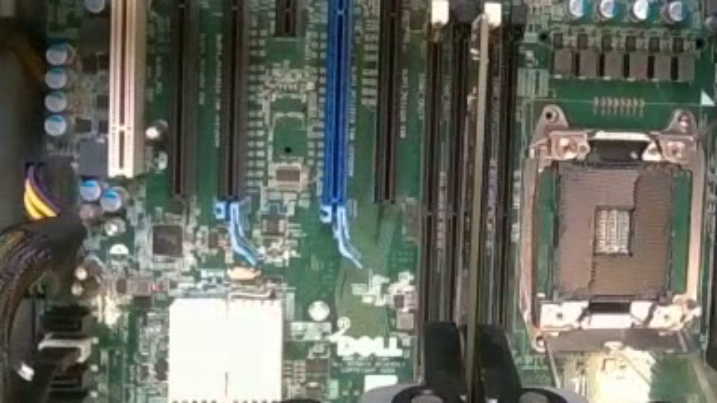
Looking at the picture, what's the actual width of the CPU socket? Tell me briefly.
The CPU socket: about 0.076 meters.
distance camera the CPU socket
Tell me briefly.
Close to 0.304 meters.
